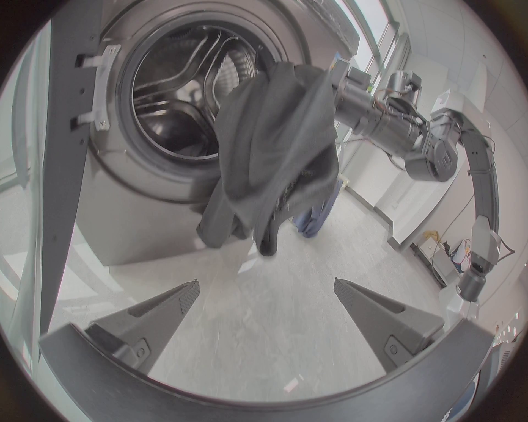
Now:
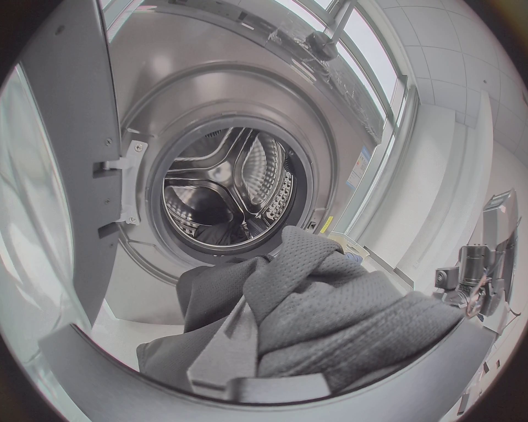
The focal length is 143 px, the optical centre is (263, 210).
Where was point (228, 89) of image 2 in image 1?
out of view
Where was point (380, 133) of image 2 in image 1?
[355, 44]
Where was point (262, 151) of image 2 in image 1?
[233, 68]
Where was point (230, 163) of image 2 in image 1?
[200, 83]
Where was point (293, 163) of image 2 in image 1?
[263, 61]
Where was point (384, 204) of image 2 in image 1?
[366, 142]
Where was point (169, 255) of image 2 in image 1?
[142, 160]
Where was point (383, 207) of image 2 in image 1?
[365, 146]
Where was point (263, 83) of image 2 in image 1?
out of view
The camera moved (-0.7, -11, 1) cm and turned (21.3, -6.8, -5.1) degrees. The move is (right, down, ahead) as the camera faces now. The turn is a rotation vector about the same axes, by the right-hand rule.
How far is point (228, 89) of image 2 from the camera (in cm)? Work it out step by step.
In image 1: out of view, so can't triangulate
Estimated depth: about 15.5 cm
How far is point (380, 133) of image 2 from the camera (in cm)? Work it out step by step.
In image 1: (355, 44)
Lens distortion: too large to triangulate
Estimated depth: about 28.6 cm
